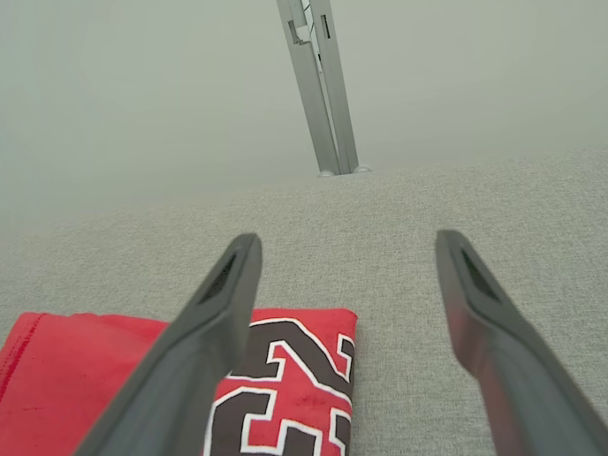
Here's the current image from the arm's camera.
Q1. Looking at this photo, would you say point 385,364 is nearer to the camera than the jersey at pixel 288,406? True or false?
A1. False

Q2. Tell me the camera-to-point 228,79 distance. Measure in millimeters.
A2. 746

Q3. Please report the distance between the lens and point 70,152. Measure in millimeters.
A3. 899

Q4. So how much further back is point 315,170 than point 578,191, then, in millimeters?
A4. 461

